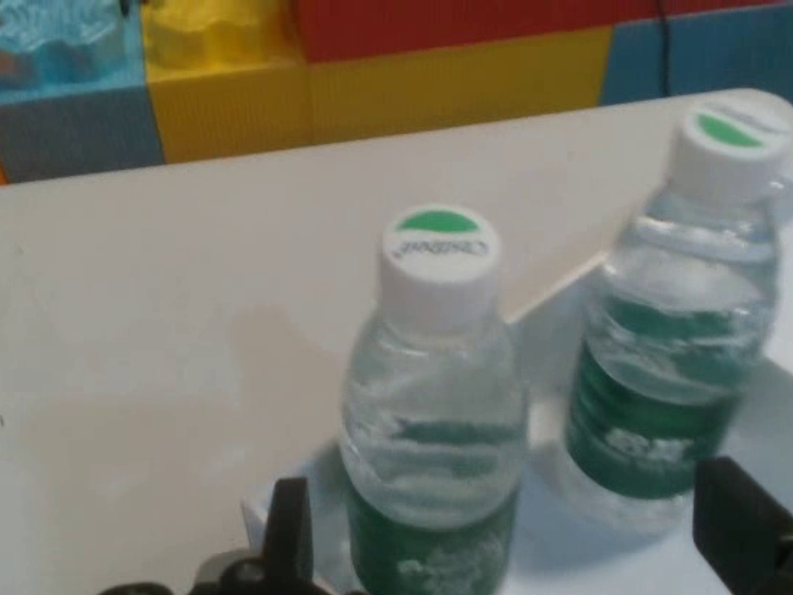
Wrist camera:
Operator: The cap seen at (441, 251) width in cm?
Robot: 2.9
Operator: So how far away from us is the cap seen at (441, 251) in this picture in cm?
Robot: 22.2
